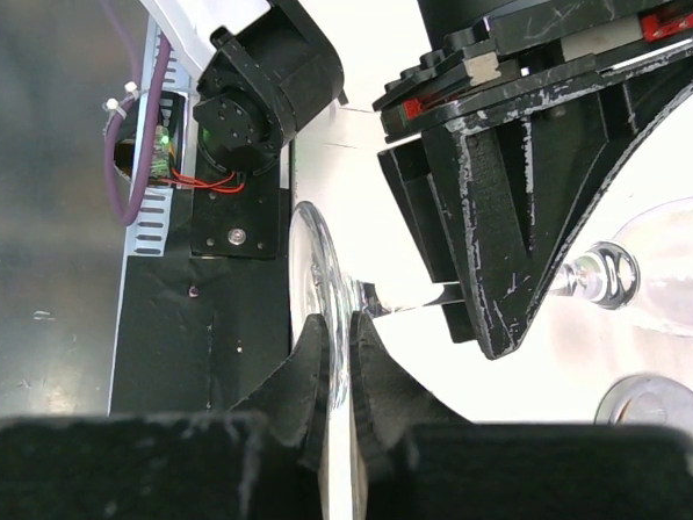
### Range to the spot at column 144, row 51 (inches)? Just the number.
17.2

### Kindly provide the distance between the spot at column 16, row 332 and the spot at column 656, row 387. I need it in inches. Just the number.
21.6

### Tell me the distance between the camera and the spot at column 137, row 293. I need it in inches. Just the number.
14.8

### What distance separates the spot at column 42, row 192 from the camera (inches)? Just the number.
14.9

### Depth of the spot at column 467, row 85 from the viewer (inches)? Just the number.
5.4

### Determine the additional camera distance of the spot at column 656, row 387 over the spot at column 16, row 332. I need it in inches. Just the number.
5.2

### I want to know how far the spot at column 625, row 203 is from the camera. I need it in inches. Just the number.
22.0

